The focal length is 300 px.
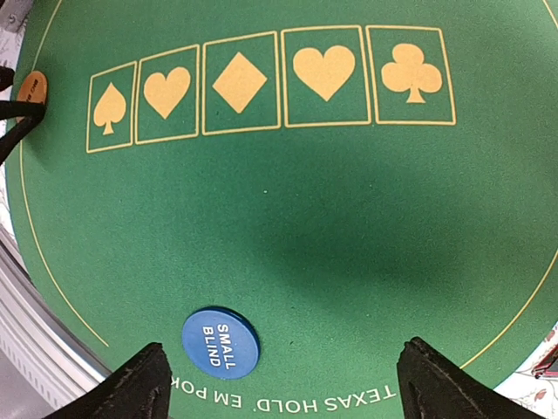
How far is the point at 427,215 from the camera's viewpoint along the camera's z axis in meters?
0.136

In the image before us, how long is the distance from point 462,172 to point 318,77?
8.8 centimetres

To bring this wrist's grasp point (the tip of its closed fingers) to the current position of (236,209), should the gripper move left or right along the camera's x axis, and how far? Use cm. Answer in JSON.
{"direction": "left", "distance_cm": 2.4}

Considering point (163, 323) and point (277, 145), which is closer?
point (277, 145)

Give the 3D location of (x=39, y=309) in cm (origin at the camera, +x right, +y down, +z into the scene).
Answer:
(-22.2, 9.3, 20.1)

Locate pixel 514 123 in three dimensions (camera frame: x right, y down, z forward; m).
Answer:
(0.127, -0.046, 0.122)

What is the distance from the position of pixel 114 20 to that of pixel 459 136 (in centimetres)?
23.2

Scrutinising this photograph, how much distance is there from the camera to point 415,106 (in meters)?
0.133

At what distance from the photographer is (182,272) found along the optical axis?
0.531 ft

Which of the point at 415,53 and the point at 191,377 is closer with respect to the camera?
the point at 415,53

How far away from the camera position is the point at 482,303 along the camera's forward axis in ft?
0.436

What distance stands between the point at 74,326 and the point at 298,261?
0.191 meters

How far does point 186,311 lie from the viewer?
164 mm

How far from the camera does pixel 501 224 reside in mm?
128

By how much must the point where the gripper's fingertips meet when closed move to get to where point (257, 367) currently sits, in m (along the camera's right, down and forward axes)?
(-0.015, 0.042, 0.065)

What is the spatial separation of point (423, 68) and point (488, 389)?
0.142 meters

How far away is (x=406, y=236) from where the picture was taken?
139 mm

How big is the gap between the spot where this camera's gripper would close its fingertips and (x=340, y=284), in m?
0.062

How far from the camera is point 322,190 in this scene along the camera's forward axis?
0.474 ft

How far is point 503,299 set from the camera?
0.427ft

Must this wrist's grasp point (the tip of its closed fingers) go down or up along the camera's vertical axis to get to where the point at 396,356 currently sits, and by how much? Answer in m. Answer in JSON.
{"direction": "down", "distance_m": 0.031}

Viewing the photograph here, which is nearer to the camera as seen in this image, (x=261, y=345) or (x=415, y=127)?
(x=415, y=127)

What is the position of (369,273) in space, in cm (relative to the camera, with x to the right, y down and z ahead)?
(4.5, 3.3, 14.3)

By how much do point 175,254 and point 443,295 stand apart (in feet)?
0.491

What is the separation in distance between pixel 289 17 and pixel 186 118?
80 millimetres
